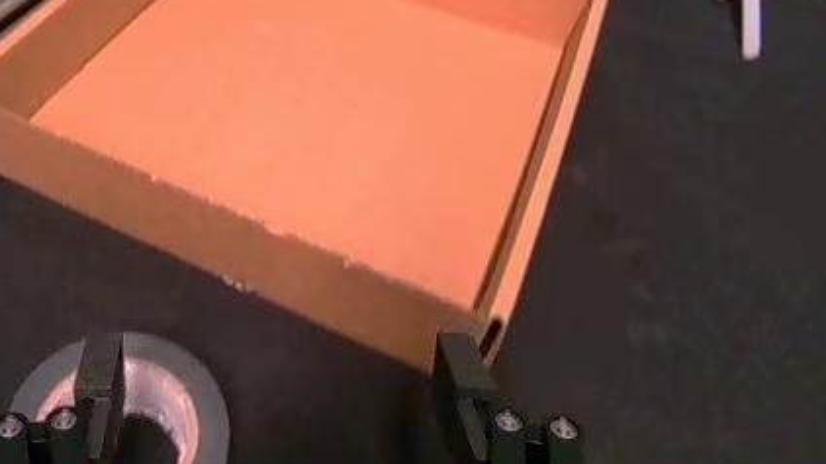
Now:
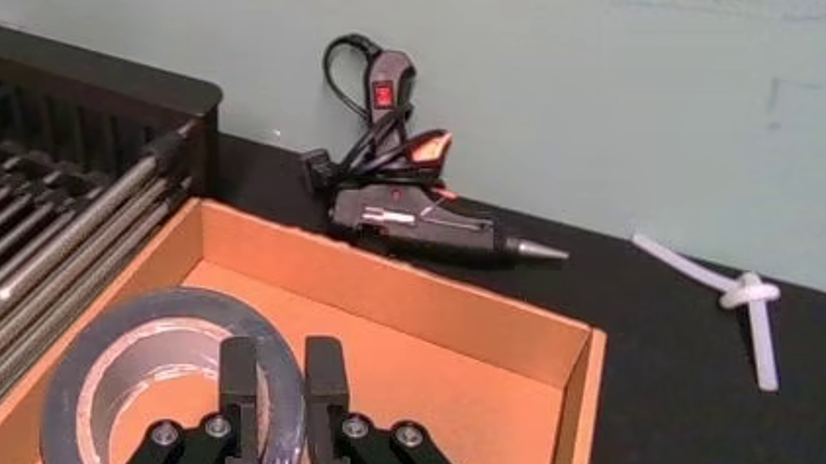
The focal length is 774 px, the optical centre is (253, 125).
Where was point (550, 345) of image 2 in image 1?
[556, 2]
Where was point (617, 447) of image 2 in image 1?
[608, 91]
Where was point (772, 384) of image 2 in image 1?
[754, 52]
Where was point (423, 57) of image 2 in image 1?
out of view
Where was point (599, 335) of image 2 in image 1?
out of view
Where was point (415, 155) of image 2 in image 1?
out of view
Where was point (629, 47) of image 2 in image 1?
out of view
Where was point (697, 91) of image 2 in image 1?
out of view
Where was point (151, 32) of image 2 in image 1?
out of view
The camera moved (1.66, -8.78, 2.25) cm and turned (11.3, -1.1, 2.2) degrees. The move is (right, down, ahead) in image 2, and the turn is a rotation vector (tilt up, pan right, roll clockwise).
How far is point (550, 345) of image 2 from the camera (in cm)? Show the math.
Match in image 1: (556, 2)
Lens distortion: small
Corrected for the turn = (556, 2) rotated by (-11.3, 1.1, -2.2) degrees = (567, 144)
Shift in y = 144 - 345 = -201 px
Pixels from centre = 144 - 125 = 19 px
Depth = (focal length × move down - pixels from centre × move ahead) / shift = (774 × (-8.78) - 19 × 2.25) / (-201) = (-6795.72 - 42.75) / (-201) = -6838.47 / (-201) = 34.0 cm
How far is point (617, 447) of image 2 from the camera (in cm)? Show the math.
Match in image 1: (608, 91)
Lens distortion: small
Corrected for the turn = (608, 91) rotated by (-11.3, 1.1, -2.2) degrees = (631, 231)
Shift in y = 231 - 447 = -216 px
Pixels from centre = 231 - 125 = 106 px
Depth = (focal length × move down - pixels from centre × move ahead) / shift = (774 × (-8.78) - 106 × 2.25) / (-216) = (-6795.72 - 238.5) / (-216) = -7034.22 / (-216) = 32.6 cm
